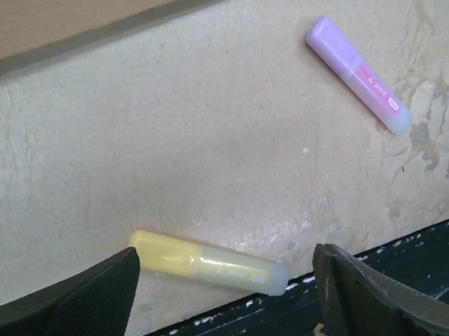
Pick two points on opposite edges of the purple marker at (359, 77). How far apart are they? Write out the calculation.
Real size ≈ 2.2 cm
Edges: (349, 87), (371, 68)
Size in pixels = √((371 - 349)² + (87 - 68)²) = 29 px
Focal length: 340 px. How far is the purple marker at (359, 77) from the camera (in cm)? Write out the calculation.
Distance from the camera = focal length · real size / size in pixels = 340 · 2.2 / 29 = 25.8 cm
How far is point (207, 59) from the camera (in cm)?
23.4
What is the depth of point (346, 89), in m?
0.278
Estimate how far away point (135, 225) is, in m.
0.223
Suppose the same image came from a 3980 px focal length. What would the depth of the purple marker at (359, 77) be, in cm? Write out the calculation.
Distance from the camera = focal length · real size / size in pixels = 3980 · 2.2 / 29 = 301.9 cm
